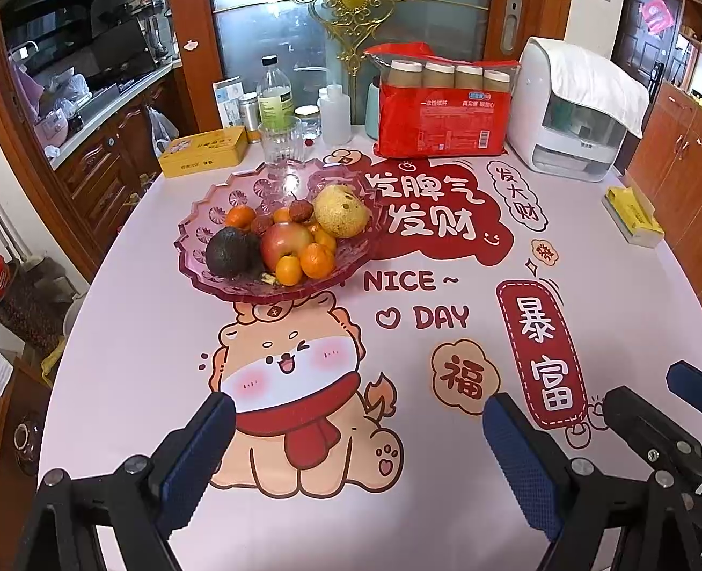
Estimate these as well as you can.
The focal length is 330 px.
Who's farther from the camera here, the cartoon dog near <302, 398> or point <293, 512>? The cartoon dog near <302, 398> is more distant.
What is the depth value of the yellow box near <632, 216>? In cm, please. It's roughly 46.5 cm from the lens.
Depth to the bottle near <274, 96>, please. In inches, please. It's 22.9 in away.
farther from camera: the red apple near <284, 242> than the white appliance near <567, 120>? no
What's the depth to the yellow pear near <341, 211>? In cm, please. About 37.8 cm from the camera.
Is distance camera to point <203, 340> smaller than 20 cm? no
